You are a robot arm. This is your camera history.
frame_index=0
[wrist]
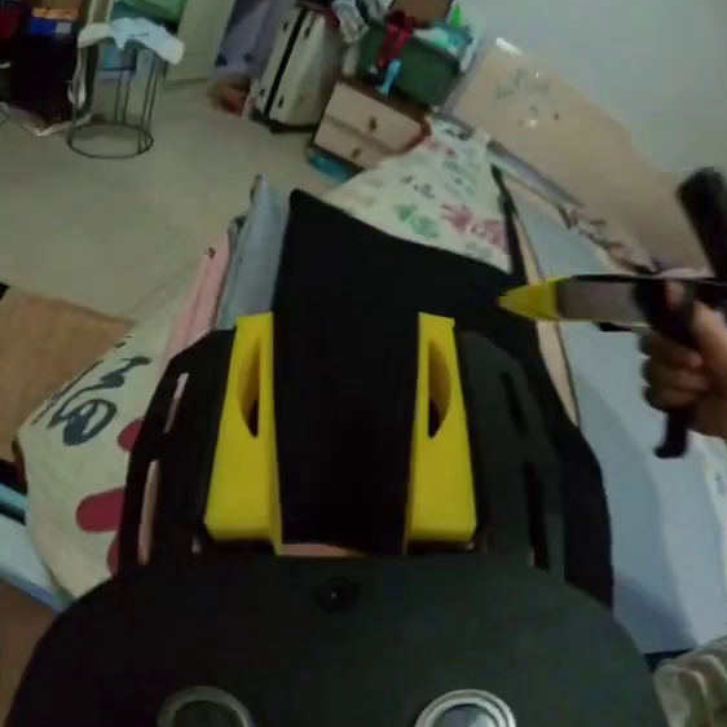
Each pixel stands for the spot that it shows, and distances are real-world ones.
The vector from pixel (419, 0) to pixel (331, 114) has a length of 1.04 metres.
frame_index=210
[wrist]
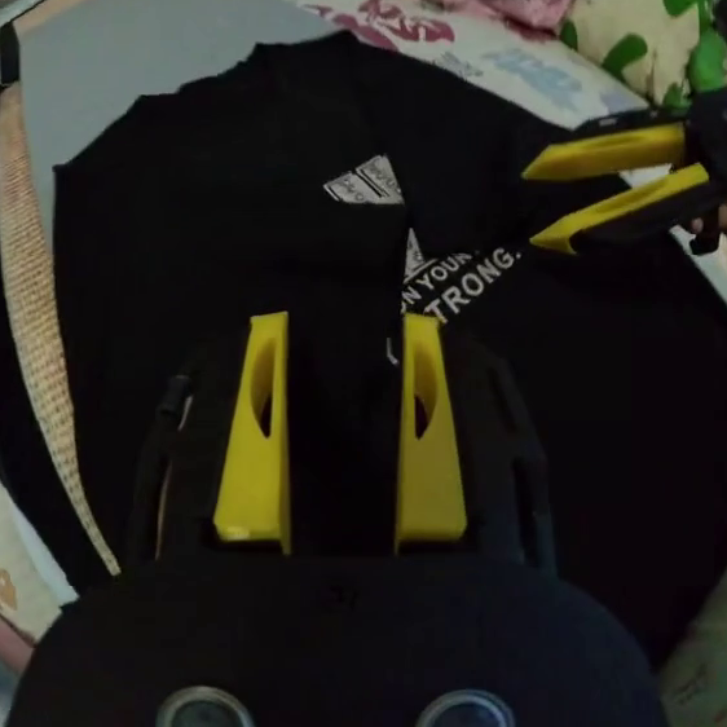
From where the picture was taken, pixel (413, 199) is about 0.29 metres away.
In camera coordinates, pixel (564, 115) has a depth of 0.39 metres.
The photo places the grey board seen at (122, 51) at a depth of 0.36 metres.
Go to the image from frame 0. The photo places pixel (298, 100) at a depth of 1.92 metres.
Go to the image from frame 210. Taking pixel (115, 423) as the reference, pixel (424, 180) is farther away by 0.08 metres.
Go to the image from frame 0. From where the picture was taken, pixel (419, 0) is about 1.53 metres away.
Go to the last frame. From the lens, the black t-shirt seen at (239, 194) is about 0.28 metres away.
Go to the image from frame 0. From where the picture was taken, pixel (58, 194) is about 1.05 metres away.
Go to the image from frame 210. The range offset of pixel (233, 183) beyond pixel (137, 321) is 0.04 metres.
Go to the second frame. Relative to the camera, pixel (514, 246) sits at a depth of 0.29 metres.
